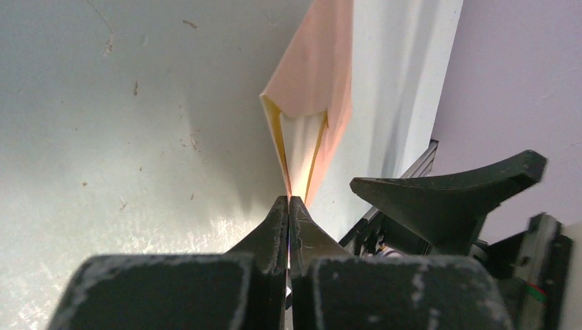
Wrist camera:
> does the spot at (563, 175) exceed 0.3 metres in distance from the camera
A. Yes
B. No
A.
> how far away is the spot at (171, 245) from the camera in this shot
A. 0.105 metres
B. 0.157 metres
B.
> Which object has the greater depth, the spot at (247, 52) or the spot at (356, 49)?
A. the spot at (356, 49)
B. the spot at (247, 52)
A.
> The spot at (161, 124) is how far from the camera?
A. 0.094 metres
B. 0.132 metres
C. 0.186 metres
B.
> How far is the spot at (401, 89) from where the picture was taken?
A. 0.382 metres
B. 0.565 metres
A.
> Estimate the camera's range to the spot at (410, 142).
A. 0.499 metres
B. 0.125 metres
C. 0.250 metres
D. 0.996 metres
A.
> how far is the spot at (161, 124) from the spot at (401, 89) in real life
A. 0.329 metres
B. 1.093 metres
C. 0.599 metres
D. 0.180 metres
A.
